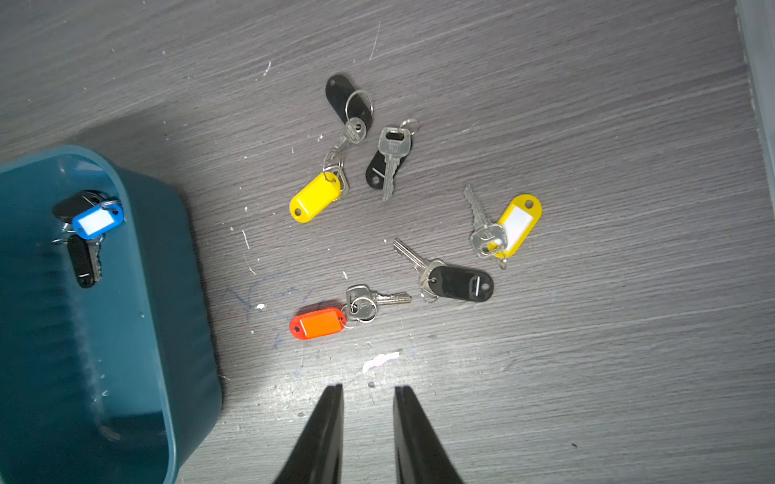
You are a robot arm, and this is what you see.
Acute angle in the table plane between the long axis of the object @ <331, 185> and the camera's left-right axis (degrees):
40 degrees
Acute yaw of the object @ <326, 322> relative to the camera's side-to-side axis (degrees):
13 degrees
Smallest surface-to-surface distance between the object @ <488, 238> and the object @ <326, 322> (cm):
11.6 cm
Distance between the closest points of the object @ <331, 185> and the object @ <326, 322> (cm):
7.0 cm
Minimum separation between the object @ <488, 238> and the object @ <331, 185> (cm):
9.2 cm
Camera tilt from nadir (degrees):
7 degrees
